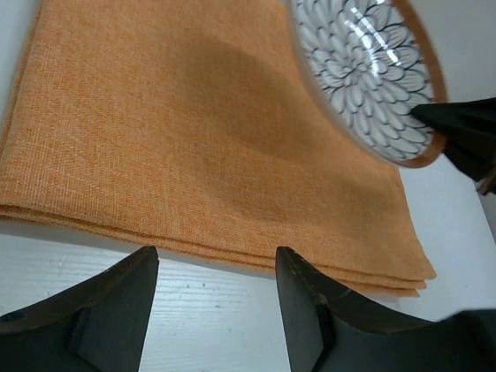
Should the camera pan right to bring the cloth at (x=164, y=125) to the centre of the shot?
Options: yes | no
no

In a top-bottom mirrored copy of this photo, which side shows the patterned round plate at (x=362, y=64), right or left?
Options: right | left
right

